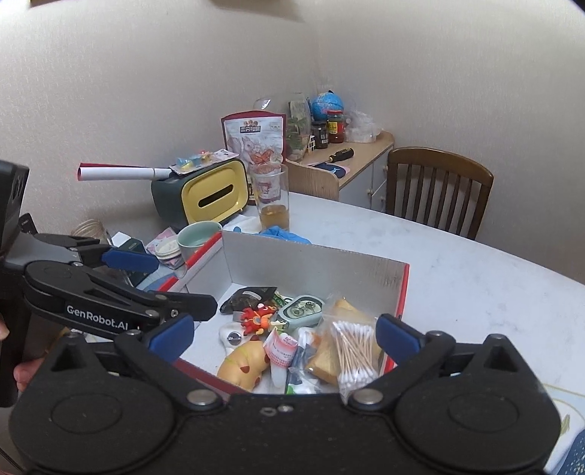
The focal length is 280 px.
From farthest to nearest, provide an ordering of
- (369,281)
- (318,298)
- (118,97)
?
1. (118,97)
2. (318,298)
3. (369,281)

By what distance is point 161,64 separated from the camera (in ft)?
1.833

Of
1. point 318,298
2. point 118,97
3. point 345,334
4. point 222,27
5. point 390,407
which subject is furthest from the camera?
point 222,27

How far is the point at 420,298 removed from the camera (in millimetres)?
415

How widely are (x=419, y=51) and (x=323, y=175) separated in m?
0.738

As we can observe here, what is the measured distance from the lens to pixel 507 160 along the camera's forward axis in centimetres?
86.4

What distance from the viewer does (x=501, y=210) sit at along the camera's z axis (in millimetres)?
969

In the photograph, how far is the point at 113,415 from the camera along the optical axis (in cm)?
4.0

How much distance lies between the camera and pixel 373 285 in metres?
0.359

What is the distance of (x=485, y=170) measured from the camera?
86.0 cm

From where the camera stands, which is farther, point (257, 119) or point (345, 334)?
point (257, 119)

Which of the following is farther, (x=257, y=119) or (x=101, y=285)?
(x=257, y=119)

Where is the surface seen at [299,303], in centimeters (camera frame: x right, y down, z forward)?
(1.0, 9.4, 39.2)

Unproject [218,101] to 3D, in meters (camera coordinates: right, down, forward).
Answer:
(-0.215, -0.408, 0.750)

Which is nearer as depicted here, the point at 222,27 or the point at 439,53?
the point at 222,27

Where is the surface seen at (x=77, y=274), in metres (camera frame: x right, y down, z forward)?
(-0.122, 0.020, 0.124)

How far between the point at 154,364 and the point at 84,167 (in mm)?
511

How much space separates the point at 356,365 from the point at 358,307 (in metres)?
0.130

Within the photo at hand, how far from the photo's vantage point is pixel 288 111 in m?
0.866

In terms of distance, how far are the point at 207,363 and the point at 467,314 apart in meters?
0.396

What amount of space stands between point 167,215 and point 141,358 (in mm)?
585

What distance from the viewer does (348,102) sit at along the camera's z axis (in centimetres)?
114.8

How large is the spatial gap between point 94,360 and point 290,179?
0.741 meters
